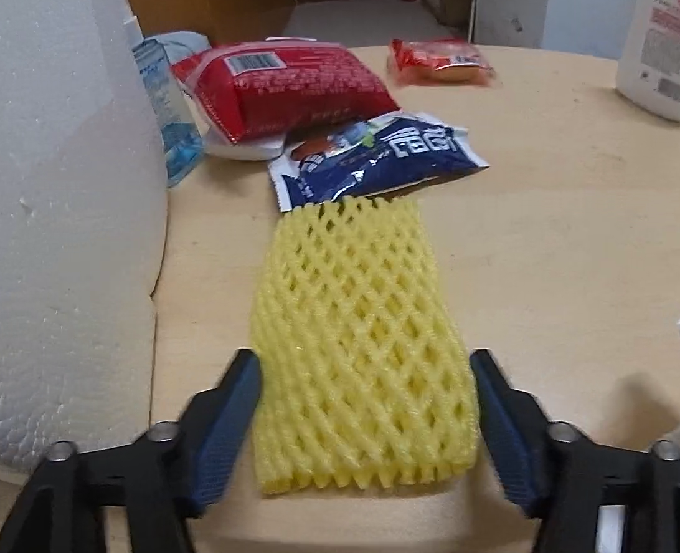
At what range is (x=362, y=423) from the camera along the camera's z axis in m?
0.099

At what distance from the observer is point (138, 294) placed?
138mm

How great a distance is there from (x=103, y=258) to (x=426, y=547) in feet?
0.463

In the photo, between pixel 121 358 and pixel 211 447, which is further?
pixel 121 358

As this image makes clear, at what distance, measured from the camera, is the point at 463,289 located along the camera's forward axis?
15.2 cm

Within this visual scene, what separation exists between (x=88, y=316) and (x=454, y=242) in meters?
0.149

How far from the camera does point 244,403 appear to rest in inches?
4.01

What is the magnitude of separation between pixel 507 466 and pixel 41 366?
117mm

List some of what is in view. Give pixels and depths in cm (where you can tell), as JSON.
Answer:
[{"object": "tabletop", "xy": [609, 221], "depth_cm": 16.5}, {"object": "yellow foam net", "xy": [360, 346]}]

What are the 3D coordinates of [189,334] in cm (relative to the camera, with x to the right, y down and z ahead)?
(-6.4, 2.5, 15.4)

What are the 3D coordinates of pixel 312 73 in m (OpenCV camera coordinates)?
(-0.016, -0.113, 0.193)

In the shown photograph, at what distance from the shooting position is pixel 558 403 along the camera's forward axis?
0.118 meters

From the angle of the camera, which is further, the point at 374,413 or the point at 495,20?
the point at 495,20

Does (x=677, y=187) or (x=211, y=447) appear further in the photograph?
(x=677, y=187)

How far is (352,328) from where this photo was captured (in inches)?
4.52

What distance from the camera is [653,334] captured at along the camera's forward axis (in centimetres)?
12.5

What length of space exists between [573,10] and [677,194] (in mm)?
1413

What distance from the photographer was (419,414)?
3.76 inches
